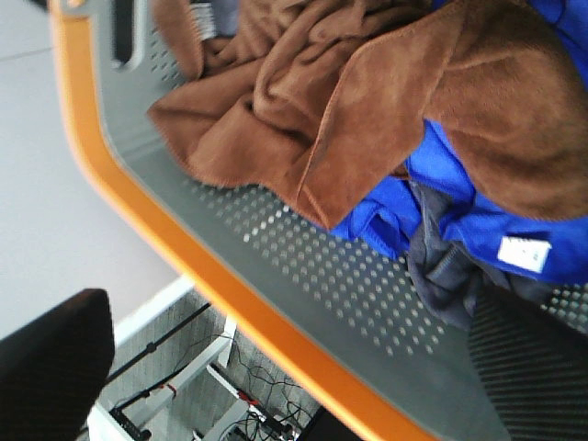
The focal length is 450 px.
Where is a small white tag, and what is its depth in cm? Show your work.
Location: (524, 253)
Edges: (519, 266), (527, 239)
Size in the image = √((527 - 519)² + (266 - 239)²) = 28 px
True size ≈ 1.9 cm
Distance from the camera = focal length × true size / size in the image = 450 × 1.9 / 28 = 30.5 cm
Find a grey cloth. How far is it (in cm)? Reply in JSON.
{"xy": [440, 267], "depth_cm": 34.8}
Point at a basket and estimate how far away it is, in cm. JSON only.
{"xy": [303, 275], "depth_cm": 35.1}
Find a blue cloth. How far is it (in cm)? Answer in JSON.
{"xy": [440, 184], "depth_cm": 32.5}
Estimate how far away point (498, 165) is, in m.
0.273
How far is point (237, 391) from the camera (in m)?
2.587
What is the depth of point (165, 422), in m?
3.434
